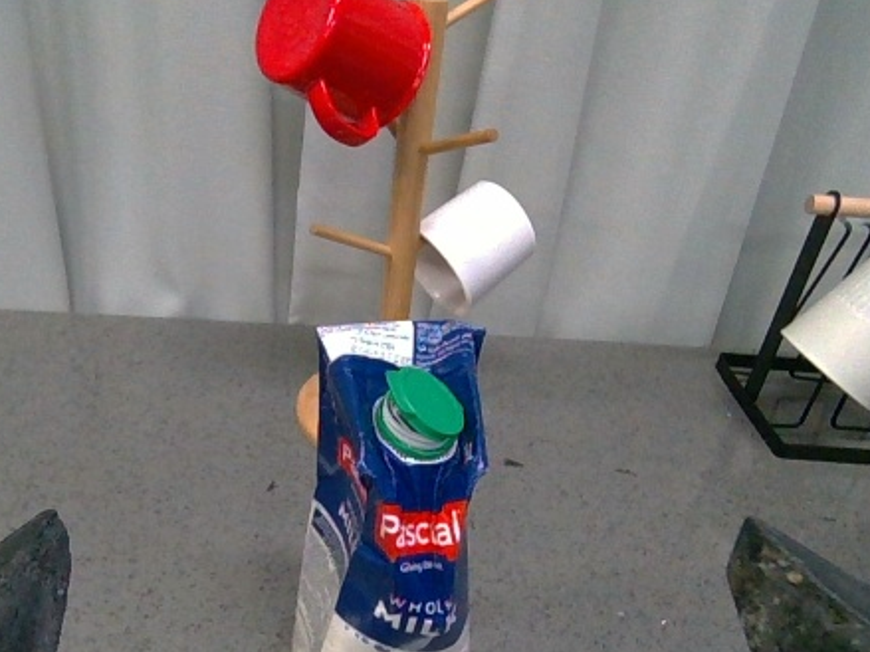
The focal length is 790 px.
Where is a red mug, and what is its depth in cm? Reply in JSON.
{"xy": [335, 38], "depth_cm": 39.1}
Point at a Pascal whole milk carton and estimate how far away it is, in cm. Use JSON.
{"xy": [381, 613], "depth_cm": 28.8}
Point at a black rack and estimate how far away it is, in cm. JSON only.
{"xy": [803, 415], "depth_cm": 62.1}
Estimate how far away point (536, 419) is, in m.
0.62
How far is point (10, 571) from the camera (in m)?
0.08
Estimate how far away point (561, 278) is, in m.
0.70
